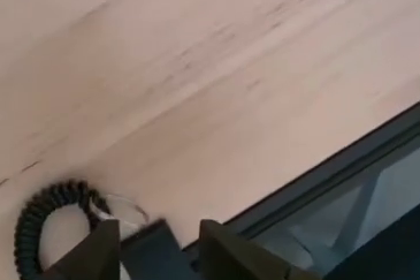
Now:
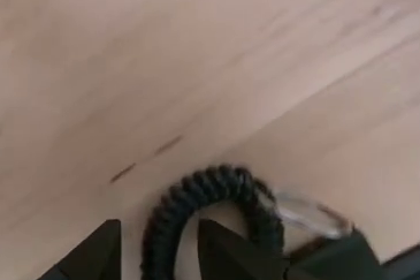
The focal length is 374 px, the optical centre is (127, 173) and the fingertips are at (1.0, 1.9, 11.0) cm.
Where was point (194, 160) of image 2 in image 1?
[49, 176]
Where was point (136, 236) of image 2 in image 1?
[9, 230]
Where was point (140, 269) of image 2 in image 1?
[14, 253]
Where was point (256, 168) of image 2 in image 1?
[91, 182]
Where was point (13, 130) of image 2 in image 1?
out of view
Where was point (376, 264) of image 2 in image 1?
[178, 249]
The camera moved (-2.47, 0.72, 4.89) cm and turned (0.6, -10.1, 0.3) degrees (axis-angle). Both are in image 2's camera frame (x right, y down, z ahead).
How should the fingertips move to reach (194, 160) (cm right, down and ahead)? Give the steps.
Same point in image 1: (49, 176)
Lens distortion: small
With the camera's turn undone = (49, 176) rotated by (-0.6, 10.1, -0.3) degrees = (116, 180)
Disparity in x = 116 - 194 = -78 px
Pixels from centre = 116 - 127 = -11 px
Depth = (focal length * move right - pixels from centre * move ahead) / disparity = (374 * (-2.47) - (-11) * 4.89) / (-78) = (-923.78 - (-53.79)) / (-78) = -869.99 / (-78) = 11.2 cm
Right of the camera = (x - centre x) * depth / focal length = (194 - 127) * 11.2 / 374 = 2.0 cm
Down from the camera = (y - centre y) * depth / focal length = (160 - 173) * 11.2 / 374 = -0.4 cm
Offset = (right, down, depth) - fingertips = (2.0, -0.4, 11.2) - (1.0, 1.9, 11.0) = (1.0, -2.3, 0.2) cm
Between the fingers? no
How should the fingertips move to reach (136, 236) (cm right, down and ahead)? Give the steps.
Same point in image 1: (9, 230)
Lens distortion: small
With the camera's turn undone = (9, 230) rotated by (-0.6, 10.1, -0.3) degrees = (79, 232)
Disparity in x = 79 - 136 = -57 px
Pixels from centre = 79 - 127 = -48 px
Depth = (focal length * move right - pixels from centre * move ahead) / disparity = (374 * (-2.47) - (-48) * 4.89) / (-57) = (-923.78 - (-234.72)) / (-57) = -689.06 / (-57) = 12.1 cm
Right of the camera = (x - centre x) * depth / focal length = (136 - 127) * 12.1 / 374 = 0.3 cm
Down from the camera = (y - centre y) * depth / focal length = (236 - 173) * 12.1 / 374 = 2.0 cm
Offset = (right, down, depth) - fingertips = (0.3, 2.0, 12.1) - (1.0, 1.9, 11.0) = (-0.7, 0.1, 1.1) cm
Between the fingers? maybe
